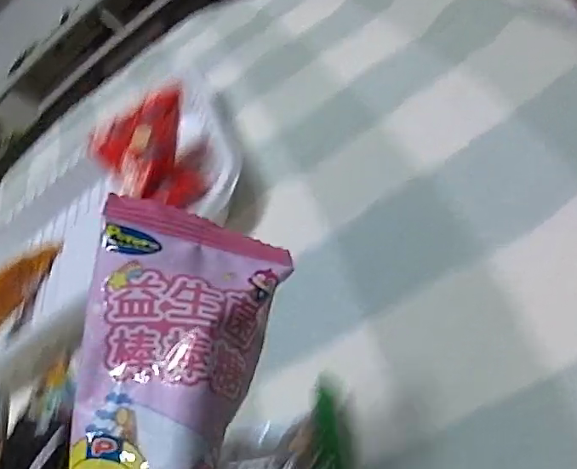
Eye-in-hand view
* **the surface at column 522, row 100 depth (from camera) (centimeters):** 21.8
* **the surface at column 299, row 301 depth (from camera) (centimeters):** 21.9
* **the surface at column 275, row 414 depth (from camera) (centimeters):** 18.8
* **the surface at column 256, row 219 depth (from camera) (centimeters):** 27.2
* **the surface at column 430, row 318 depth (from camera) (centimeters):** 18.1
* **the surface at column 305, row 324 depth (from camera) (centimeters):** 20.9
